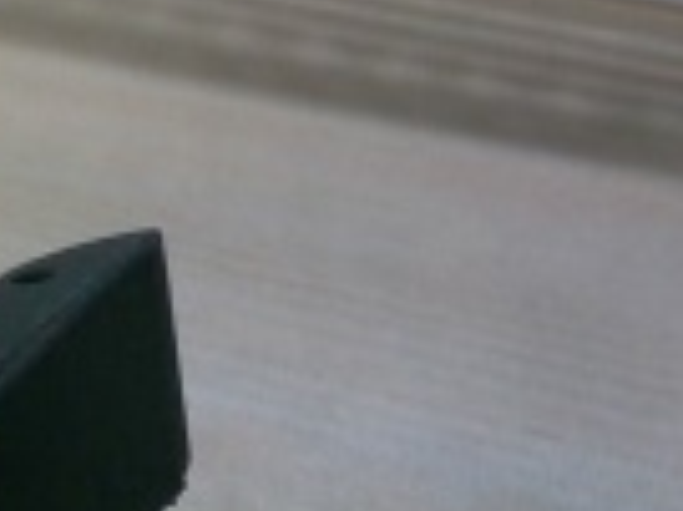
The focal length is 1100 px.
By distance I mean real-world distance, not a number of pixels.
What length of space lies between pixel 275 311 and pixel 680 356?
0.054 metres

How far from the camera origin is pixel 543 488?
0.131m

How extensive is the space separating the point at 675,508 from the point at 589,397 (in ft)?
0.058

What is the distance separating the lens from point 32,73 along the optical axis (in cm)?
18.9

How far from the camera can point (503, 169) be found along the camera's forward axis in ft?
0.518

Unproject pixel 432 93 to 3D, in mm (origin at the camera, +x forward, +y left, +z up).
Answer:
(168, -14, 25)

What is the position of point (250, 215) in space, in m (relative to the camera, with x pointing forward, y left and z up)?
(0.164, 0.012, 0.006)

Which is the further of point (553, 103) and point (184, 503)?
point (553, 103)

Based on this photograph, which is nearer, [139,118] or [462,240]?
[462,240]

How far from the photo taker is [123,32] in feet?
0.623

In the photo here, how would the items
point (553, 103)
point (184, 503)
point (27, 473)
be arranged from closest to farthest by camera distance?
1. point (27, 473)
2. point (184, 503)
3. point (553, 103)

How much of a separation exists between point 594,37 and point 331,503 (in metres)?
0.081

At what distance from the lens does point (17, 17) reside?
0.197 metres

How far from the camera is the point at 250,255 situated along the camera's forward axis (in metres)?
0.159

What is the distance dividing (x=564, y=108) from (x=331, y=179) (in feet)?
0.117

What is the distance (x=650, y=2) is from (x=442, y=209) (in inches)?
1.96

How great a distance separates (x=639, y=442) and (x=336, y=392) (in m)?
0.039

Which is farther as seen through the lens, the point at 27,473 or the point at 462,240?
the point at 462,240

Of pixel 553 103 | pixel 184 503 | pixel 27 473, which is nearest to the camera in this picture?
pixel 27 473

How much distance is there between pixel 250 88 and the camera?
6.98 inches

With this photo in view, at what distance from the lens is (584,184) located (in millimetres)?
153

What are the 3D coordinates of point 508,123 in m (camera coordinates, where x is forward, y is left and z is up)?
(0.162, -0.025, 0.020)

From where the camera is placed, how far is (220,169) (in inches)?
6.68
